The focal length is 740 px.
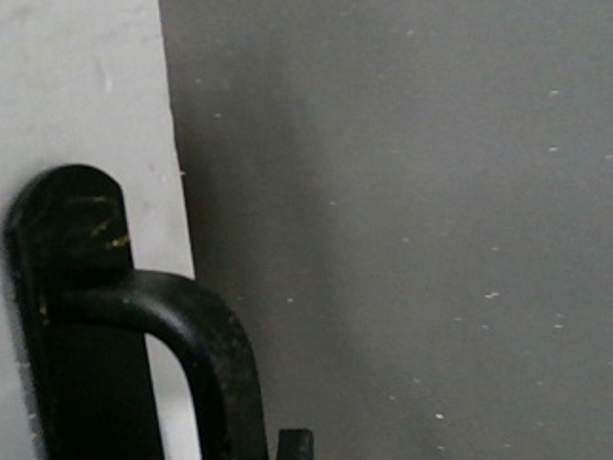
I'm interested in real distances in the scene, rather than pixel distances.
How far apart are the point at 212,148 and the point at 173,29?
0.165 ft

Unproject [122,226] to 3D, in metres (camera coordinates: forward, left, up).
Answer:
(0.161, 0.040, 0.001)

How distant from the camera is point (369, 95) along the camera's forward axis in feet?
0.893

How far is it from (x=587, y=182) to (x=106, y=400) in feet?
0.581

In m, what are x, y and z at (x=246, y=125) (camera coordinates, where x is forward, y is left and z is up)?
(0.294, 0.024, 0.042)

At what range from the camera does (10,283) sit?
144mm

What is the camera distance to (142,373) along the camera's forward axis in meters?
0.165

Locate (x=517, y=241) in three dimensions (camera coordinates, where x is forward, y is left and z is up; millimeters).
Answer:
(266, -77, -4)

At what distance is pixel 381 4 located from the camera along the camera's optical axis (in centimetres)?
26.2

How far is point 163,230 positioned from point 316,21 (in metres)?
0.123

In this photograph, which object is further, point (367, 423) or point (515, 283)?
point (367, 423)

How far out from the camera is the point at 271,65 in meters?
0.283

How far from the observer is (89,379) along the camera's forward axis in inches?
6.01

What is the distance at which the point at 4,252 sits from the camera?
14.3 cm

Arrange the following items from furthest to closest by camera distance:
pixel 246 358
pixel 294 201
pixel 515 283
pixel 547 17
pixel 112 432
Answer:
pixel 294 201
pixel 515 283
pixel 547 17
pixel 112 432
pixel 246 358

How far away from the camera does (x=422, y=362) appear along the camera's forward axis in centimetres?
29.2

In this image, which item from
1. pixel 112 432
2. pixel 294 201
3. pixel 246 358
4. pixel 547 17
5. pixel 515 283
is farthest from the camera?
pixel 294 201

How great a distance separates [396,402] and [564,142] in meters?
0.124

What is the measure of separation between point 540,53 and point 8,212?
0.181 m

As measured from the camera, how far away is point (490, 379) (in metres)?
0.284

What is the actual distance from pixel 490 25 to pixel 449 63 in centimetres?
1.9

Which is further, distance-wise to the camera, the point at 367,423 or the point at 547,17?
the point at 367,423

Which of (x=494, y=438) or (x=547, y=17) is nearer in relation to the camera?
(x=547, y=17)
